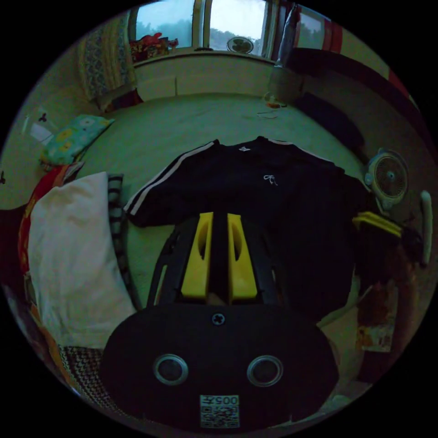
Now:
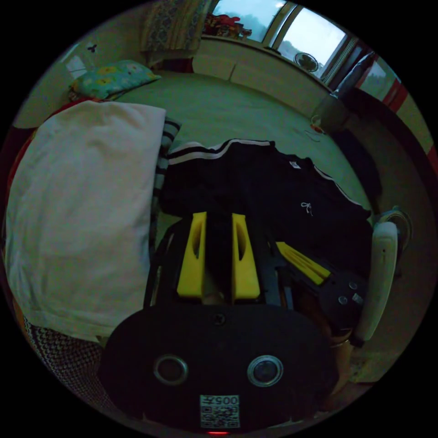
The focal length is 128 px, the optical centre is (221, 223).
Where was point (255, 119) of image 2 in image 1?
[198, 127]
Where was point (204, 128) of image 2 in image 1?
[149, 162]
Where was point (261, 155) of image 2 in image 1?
[196, 166]
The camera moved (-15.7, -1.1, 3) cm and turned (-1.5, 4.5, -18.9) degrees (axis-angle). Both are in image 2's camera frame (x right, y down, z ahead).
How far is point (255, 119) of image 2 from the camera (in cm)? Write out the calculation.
Same point in image 1: (198, 127)
Lens distortion: too large to triangulate
Estimated depth ~ 49.3 cm
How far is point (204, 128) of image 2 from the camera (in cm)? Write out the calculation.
Same point in image 1: (149, 162)
Lens distortion: too large to triangulate
Estimated depth ~ 35.7 cm
